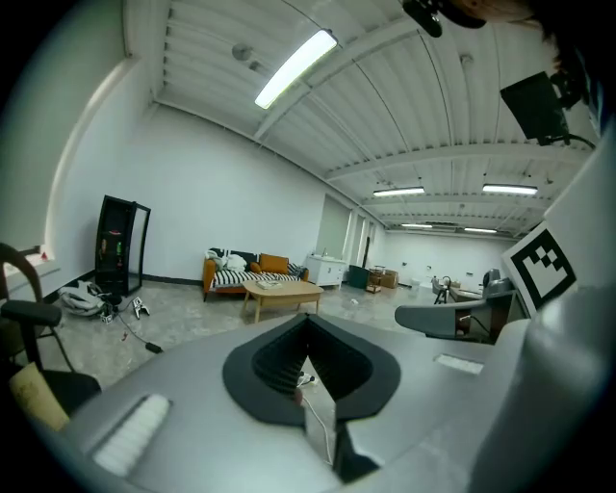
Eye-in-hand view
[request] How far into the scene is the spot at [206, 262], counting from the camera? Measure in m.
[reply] 1.663 m
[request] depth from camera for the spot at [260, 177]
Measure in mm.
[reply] 2496 mm
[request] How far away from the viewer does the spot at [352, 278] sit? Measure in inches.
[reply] 168.6 in
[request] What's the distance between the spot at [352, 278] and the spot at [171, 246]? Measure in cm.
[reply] 437.6 cm
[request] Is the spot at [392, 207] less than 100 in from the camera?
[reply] no
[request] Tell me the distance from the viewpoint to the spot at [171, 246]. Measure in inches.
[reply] 65.9 in
